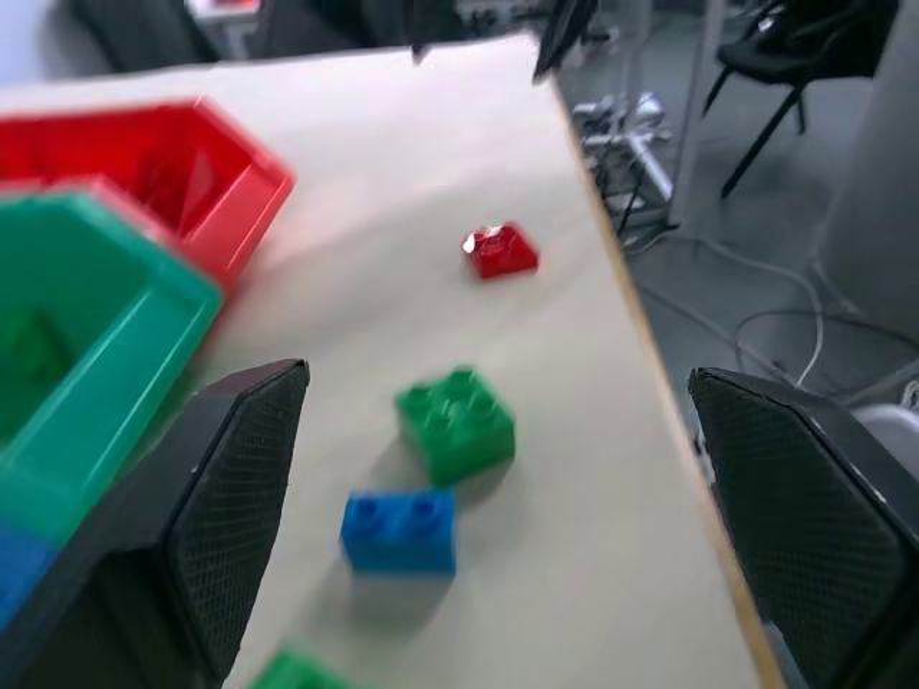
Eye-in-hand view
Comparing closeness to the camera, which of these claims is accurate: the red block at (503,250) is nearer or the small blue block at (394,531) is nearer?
The small blue block is nearer
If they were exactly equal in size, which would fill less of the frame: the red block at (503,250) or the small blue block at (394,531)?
The red block
